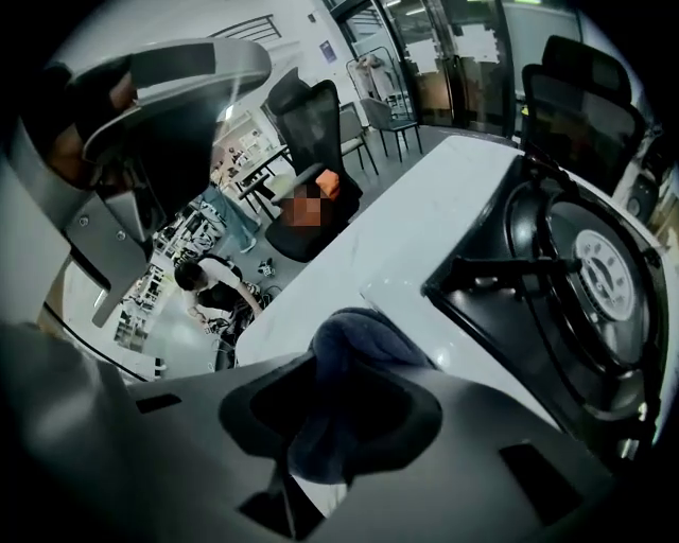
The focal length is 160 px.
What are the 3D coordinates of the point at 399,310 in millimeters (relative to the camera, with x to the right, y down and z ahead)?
(68, 36, 163)

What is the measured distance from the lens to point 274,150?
1.612m

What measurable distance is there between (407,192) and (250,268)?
6.140 ft

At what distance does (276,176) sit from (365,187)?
120.1cm

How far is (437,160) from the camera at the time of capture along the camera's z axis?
259 mm

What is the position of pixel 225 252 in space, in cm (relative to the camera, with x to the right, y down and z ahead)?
(-182.9, -39.4, 237.0)

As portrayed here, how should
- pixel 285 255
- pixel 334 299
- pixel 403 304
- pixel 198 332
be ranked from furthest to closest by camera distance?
pixel 198 332 → pixel 285 255 → pixel 334 299 → pixel 403 304

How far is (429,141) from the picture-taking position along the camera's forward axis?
1.731 metres

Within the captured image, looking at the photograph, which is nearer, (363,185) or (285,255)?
(285,255)

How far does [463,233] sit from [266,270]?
154.1cm

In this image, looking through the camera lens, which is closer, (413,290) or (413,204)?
(413,290)

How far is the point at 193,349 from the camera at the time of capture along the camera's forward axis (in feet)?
4.682

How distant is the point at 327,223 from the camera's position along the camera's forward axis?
76.9 cm

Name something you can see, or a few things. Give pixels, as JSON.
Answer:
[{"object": "burner", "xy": [610, 279]}, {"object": "black pan supports", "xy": [499, 266]}]

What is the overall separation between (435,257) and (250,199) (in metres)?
3.446

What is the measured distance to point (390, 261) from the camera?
0.641 feet

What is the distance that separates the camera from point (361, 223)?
248 millimetres

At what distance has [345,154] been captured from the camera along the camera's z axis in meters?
1.434
